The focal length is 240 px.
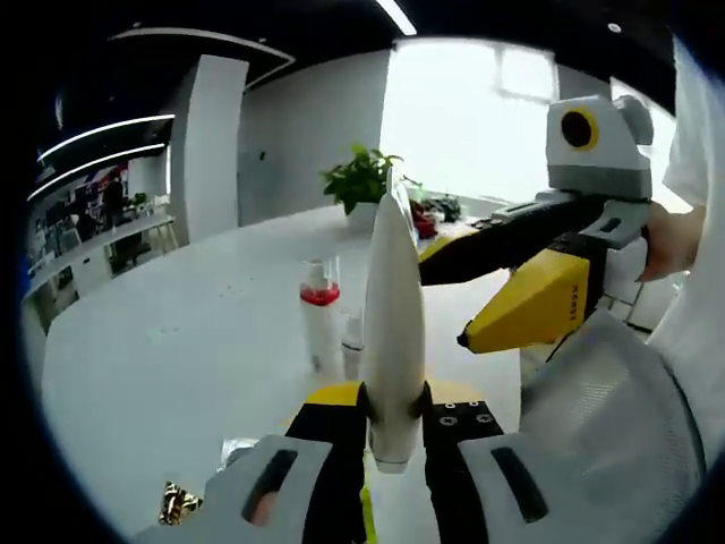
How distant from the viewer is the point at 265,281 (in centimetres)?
52.7

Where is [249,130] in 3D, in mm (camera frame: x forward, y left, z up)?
(2437, 1889, 2045)

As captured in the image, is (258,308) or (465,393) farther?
(258,308)

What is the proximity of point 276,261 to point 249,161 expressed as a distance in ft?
9.639

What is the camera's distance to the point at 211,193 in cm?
193.8

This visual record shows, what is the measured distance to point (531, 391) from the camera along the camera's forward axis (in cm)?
26.6

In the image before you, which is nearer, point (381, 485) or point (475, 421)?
point (475, 421)

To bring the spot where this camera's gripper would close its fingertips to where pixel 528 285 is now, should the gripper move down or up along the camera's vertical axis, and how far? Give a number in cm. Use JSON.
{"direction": "up", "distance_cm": 4.9}

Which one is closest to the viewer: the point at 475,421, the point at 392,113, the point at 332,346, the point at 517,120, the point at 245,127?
the point at 475,421

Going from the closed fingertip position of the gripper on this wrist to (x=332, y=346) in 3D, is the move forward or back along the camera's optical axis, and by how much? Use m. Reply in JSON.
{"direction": "forward", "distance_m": 0.147}

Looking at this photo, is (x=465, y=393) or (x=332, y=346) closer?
(x=465, y=393)

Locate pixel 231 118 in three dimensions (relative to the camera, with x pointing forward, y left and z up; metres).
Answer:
(1.744, 1.681, 1.742)

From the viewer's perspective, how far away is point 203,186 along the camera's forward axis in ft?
5.940

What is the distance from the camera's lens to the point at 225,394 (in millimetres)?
234

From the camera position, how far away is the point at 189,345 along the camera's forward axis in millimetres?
294

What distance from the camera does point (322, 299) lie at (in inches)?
9.56

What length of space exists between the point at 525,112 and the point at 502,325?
2407mm

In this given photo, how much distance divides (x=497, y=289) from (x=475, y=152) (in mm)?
1814

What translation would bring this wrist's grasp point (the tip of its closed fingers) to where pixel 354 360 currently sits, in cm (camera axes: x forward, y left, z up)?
(12.3, 3.3, -3.8)

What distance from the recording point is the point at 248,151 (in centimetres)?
254.6

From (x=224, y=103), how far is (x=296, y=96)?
0.878 meters

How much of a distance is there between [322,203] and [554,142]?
2649 millimetres

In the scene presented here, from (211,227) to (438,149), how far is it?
250.2 cm

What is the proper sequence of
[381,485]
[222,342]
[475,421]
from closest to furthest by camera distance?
[475,421] < [381,485] < [222,342]

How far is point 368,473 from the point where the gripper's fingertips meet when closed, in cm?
15.2

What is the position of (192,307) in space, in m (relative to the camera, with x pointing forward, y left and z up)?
(0.387, 0.418, -0.061)

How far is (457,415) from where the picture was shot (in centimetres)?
7.7
